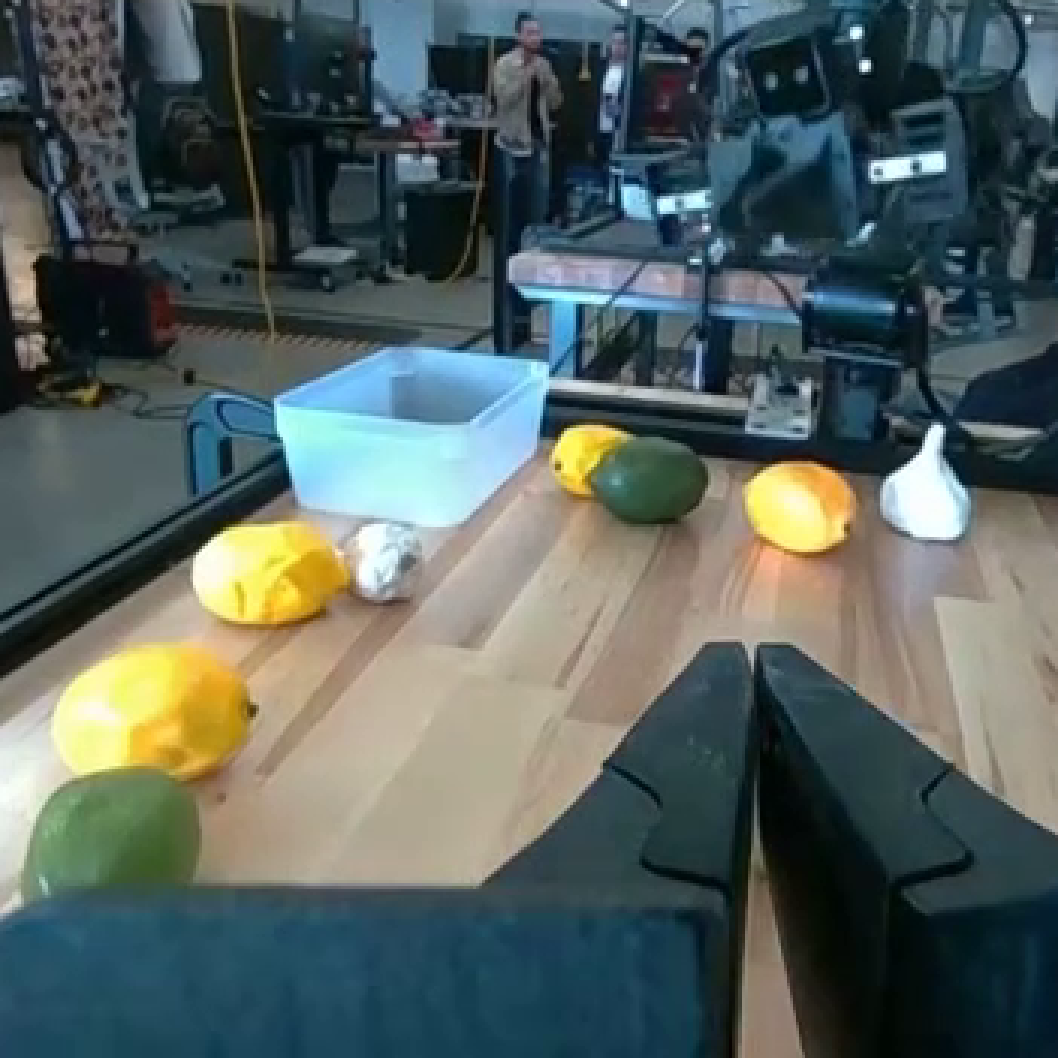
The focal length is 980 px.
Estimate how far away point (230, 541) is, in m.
0.462
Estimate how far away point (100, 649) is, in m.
0.439
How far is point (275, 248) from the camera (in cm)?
533.4
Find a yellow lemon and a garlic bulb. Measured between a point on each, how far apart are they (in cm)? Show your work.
Yellow lemon: at (152, 712), depth ≈ 33.5 cm
Garlic bulb: at (920, 498), depth ≈ 62.4 cm
Gap across the image ≈ 34.9 cm
Depth gap = 62.4 - 33.5 = 28.9 cm
Total distance = sqrt(gap across the image^2 + depth gap^2) = sqrt(34.9^2 + 28.9^2) = 45.3 cm
